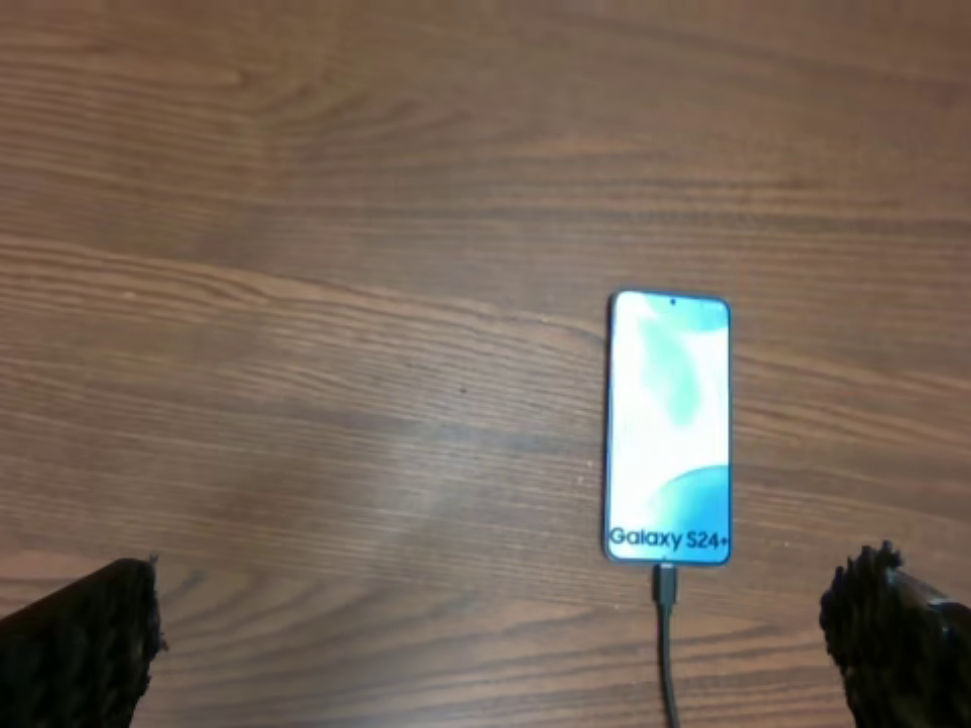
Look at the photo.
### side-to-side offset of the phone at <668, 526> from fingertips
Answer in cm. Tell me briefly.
11.0 cm right or so.

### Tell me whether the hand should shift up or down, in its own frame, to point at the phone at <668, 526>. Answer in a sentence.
It's down.

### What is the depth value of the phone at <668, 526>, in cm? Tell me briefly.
Close to 37.3 cm.

